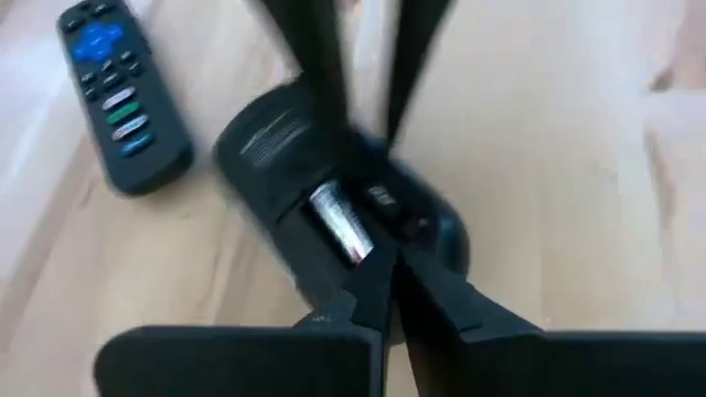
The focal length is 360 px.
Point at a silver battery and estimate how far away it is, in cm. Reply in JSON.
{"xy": [335, 221], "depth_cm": 12.1}
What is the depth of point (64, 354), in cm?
14.4
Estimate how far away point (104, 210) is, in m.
0.171
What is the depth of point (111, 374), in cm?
3.7
